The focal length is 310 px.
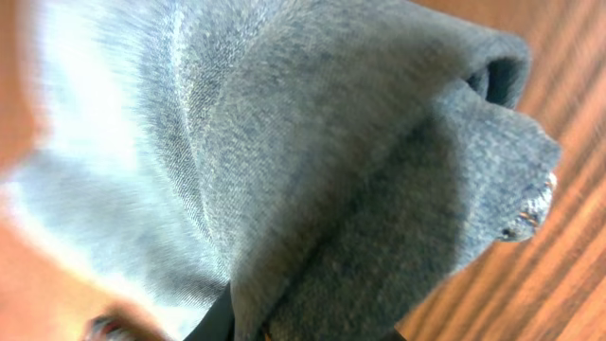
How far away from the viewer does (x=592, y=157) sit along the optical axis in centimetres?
10.3

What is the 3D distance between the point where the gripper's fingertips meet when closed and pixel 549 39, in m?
0.12

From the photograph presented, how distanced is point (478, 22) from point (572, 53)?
0.101ft

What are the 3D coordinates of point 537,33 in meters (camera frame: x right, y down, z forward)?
(0.080, -0.046, 0.103)

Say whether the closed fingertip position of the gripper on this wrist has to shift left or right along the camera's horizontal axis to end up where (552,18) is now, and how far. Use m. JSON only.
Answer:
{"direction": "right", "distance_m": 0.084}

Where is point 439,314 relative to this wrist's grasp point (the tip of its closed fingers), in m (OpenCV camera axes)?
(0.062, 0.029, 0.040)

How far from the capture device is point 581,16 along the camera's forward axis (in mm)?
98

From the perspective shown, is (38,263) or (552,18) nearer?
(552,18)

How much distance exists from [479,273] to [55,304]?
366mm

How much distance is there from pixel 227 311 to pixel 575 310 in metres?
0.13

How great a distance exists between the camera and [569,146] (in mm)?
105

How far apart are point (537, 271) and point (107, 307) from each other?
29.8 centimetres

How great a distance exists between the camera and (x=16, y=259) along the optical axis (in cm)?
31.4

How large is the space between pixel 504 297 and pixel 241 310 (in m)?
0.11

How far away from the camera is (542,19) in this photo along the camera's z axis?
10.2cm

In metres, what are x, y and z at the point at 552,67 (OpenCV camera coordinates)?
(0.085, -0.034, 0.103)

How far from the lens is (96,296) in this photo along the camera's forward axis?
0.26m

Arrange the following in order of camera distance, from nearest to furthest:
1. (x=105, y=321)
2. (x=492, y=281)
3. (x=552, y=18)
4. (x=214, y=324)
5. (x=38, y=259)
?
(x=214, y=324) → (x=552, y=18) → (x=492, y=281) → (x=105, y=321) → (x=38, y=259)

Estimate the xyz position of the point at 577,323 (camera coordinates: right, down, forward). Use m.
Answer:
(0.104, 0.058, 0.114)

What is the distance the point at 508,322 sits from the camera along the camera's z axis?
12.4 centimetres

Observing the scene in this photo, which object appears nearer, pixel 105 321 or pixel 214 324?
pixel 214 324

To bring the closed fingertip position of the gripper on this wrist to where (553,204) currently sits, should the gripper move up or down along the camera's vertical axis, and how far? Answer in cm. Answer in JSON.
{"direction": "up", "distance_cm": 2.2}

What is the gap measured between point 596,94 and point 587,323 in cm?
8.3

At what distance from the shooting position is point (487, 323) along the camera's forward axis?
127 millimetres

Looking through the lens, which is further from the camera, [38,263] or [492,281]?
[38,263]

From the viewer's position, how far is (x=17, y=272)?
32.0cm

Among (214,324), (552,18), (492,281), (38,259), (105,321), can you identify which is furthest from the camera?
(38,259)
